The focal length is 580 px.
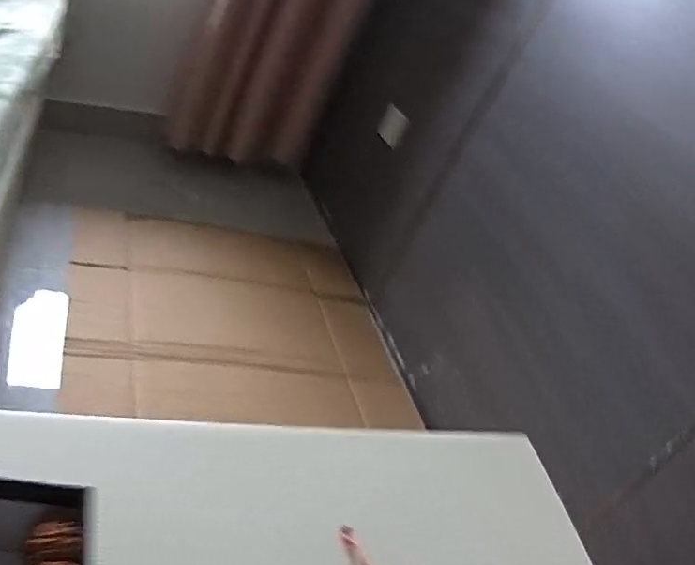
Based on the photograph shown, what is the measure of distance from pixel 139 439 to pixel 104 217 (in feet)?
3.63

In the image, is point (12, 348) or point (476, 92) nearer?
point (12, 348)

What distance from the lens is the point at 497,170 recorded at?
1.07 meters

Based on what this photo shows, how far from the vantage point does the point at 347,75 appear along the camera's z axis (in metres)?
1.71

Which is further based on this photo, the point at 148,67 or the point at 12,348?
the point at 148,67

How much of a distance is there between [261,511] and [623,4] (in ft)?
3.23

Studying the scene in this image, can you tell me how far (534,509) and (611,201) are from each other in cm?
60.1

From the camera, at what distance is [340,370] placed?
115.8 cm

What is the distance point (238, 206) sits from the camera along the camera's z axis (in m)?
1.55

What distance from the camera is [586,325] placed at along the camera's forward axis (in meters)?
0.83

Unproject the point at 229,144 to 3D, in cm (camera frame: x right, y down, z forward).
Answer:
(-33.0, -41.7, 164.5)

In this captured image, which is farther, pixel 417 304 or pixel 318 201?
pixel 318 201

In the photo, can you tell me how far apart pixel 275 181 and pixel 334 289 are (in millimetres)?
541

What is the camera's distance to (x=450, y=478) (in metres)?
0.38

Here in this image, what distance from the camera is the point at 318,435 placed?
357mm

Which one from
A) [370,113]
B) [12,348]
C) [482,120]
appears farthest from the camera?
[370,113]

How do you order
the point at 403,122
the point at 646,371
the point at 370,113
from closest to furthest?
1. the point at 646,371
2. the point at 403,122
3. the point at 370,113

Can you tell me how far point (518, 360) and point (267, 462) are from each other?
70.3 cm

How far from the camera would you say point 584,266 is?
0.86 metres

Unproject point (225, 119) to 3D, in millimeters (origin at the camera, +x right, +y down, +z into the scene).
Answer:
(-330, -478, 1589)

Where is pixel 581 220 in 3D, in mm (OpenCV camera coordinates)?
(372, -117, 878)

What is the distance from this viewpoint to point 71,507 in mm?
191

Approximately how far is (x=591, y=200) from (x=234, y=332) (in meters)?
0.70
